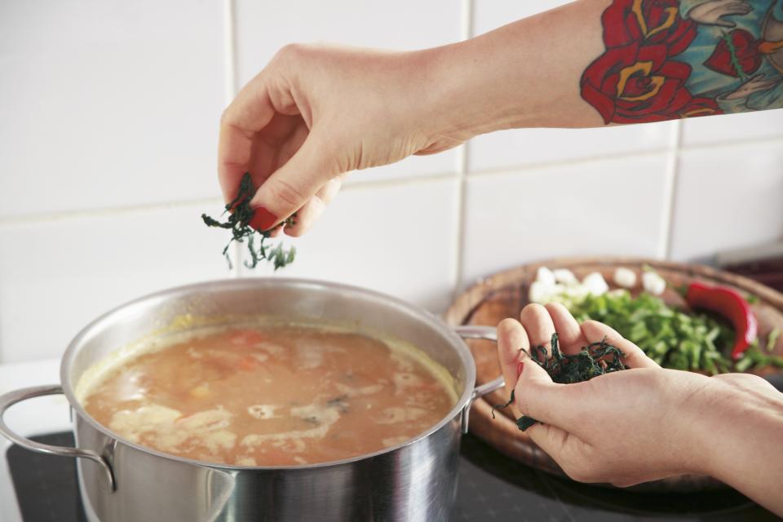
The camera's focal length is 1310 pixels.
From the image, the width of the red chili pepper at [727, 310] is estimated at 0.021 metres.
